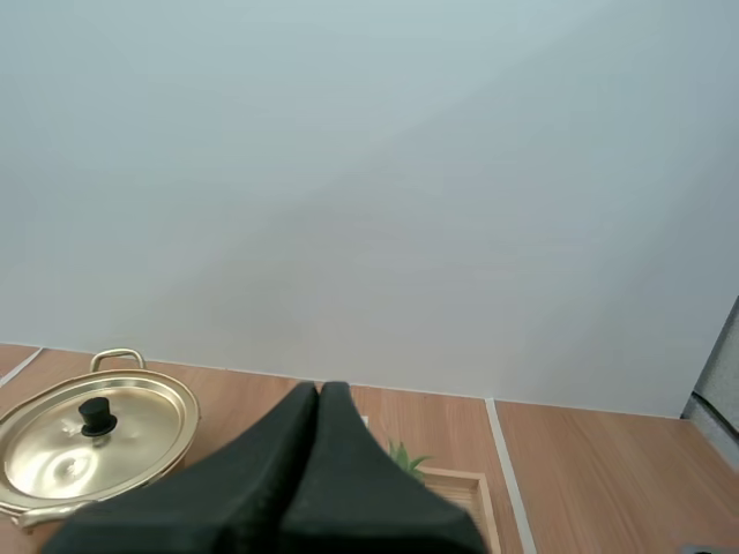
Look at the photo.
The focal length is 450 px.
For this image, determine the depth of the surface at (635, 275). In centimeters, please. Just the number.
51.4
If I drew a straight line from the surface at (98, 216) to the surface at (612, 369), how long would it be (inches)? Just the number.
26.0
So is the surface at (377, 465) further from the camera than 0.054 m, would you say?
Yes
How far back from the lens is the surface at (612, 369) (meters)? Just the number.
0.569
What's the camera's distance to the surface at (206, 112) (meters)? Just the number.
0.466
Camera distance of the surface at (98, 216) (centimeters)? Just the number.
52.4
